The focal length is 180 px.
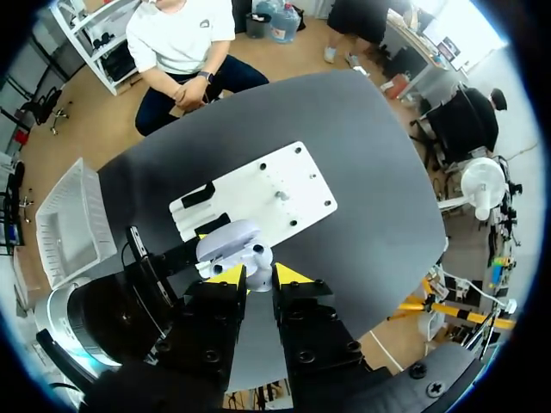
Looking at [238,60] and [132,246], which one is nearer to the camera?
[132,246]

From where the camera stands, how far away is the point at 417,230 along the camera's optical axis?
1.211 feet

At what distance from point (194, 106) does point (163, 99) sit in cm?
21.5

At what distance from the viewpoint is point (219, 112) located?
36.8cm

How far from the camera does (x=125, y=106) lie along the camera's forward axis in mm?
1125

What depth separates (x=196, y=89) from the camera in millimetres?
548

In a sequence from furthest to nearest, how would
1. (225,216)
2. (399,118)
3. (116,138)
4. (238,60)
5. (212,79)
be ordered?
(399,118) > (116,138) > (238,60) > (212,79) > (225,216)

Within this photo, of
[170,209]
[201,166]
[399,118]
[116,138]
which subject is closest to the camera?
[170,209]

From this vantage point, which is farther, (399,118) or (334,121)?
(399,118)

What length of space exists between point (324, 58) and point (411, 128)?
118.2 centimetres

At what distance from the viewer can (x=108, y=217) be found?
30.9cm

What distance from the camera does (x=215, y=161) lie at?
0.35m

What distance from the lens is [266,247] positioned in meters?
0.12

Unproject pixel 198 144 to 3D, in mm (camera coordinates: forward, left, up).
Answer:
(352, 140, 116)

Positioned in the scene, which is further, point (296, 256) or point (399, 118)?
point (399, 118)

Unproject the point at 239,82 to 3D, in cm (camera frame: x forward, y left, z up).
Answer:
(70.4, 11.8, 54.4)

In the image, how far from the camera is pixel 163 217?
1.061ft

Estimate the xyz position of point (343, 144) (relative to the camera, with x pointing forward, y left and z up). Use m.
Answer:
(0.380, -0.179, 0.130)

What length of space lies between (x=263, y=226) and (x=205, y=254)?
22.3cm

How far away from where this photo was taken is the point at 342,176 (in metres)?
0.37

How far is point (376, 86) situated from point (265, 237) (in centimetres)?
210.4

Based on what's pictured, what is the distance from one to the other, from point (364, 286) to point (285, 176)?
306 millimetres

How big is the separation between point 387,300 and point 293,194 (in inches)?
14.73
